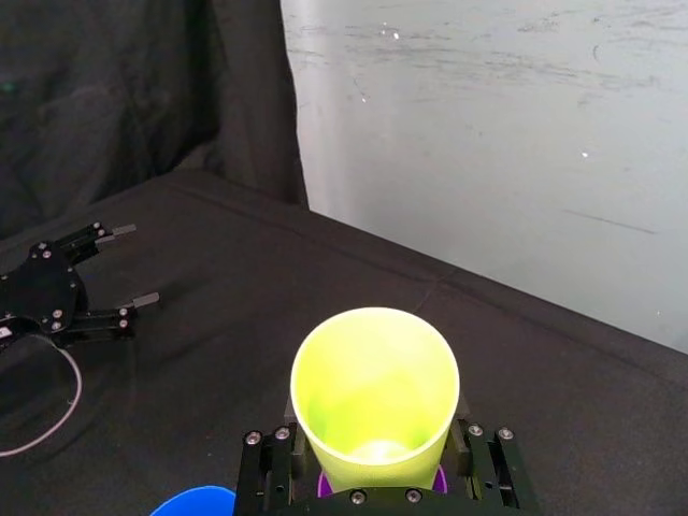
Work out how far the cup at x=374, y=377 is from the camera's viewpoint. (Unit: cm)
17.7 centimeters

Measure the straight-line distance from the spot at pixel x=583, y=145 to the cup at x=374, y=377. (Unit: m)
0.535 meters

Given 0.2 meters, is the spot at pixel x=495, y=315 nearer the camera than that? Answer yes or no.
no

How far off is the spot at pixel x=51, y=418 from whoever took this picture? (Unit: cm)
36.4 centimeters

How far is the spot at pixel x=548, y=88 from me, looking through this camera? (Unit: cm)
56.0 centimeters

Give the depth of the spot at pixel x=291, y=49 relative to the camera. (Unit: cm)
85.9 centimeters

